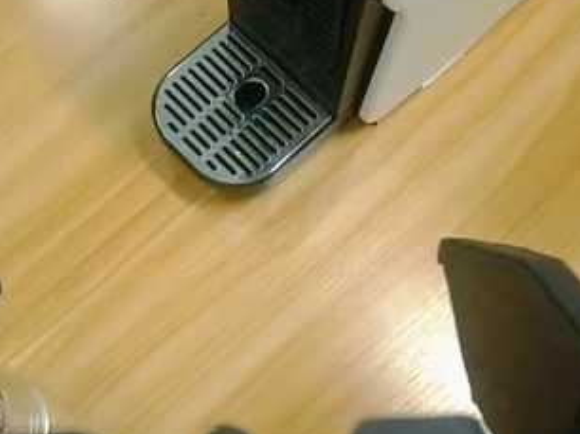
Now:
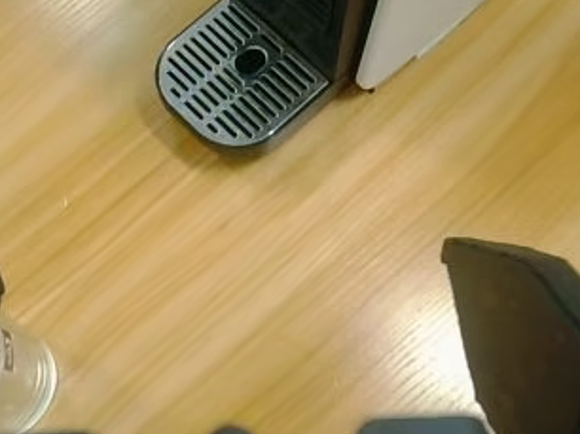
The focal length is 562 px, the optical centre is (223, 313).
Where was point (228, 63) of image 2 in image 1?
[227, 96]
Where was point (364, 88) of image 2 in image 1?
[367, 121]
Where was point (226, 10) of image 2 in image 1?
[225, 40]
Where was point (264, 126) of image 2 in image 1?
[264, 163]
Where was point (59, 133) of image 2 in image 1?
[52, 165]
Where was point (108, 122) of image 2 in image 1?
[104, 153]
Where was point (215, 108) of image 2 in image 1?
[213, 145]
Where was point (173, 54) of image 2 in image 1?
[170, 85]
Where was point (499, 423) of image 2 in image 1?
on the gripper
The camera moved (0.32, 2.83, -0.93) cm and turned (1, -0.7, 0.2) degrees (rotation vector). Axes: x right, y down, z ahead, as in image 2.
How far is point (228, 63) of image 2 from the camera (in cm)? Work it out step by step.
In image 1: (227, 96)
Lens distortion: small
Corrected for the turn = (227, 96) rotated by (-1, 0.7, -0.2) degrees = (233, 107)
Disparity in y = 107 − 63 = 44 px
Pixels from centre = 107 − 313 = -206 px
Depth = (focal length × move down − pixels from centre × move ahead) ÷ disparity = (562 × 2.83 − (-206) × (-0.93)) ÷ 44 = (1590.46 − 191.58) ÷ 44 = 1398.88 ÷ 44 = 31.8 cm
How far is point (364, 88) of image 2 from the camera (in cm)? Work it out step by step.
In image 1: (367, 121)
Lens distortion: small
Corrected for the turn = (367, 121) rotated by (-1, 0.7, -0.2) degrees = (373, 131)
Disparity in y = 131 − 88 = 43 px
Pixels from centre = 131 − 313 = -182 px
Depth = (focal length × move down − pixels from centre × move ahead) ÷ disparity = (562 × 2.83 − (-182) × (-0.93)) ÷ 43 = (1590.46 − 169.26) ÷ 43 = 1421.2 ÷ 43 = 33.1 cm
